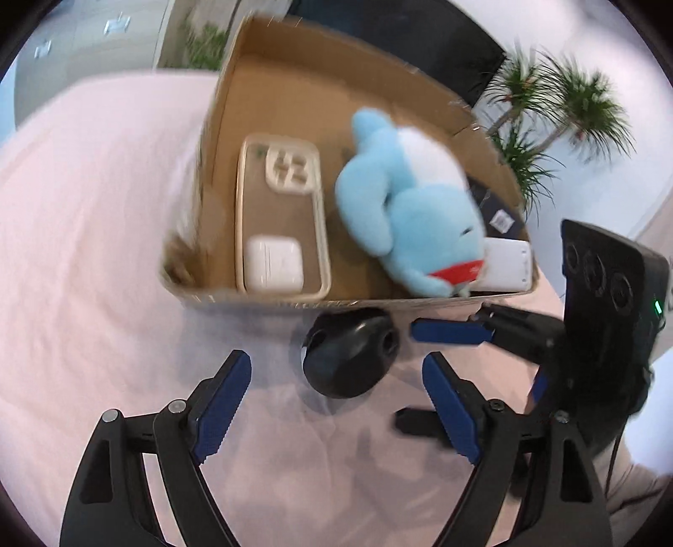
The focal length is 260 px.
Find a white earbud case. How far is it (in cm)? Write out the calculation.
Pixel: (274, 262)
Edge pixels: (245, 263), (303, 264)
Span in the image = √((303 - 245)² + (264 - 263)²) = 58 px
True span ≈ 4.1 cm
Depth = focal length × true span / span in the image = 260 × 4.1 / 58 = 18.4 cm
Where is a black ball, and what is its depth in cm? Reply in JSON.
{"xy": [348, 358], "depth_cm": 13.6}
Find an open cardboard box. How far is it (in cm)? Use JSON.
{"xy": [269, 105], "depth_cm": 22.6}
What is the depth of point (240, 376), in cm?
10.6
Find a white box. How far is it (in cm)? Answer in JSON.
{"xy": [504, 264], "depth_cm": 25.4}
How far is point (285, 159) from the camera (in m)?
0.217
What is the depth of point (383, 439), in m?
0.160
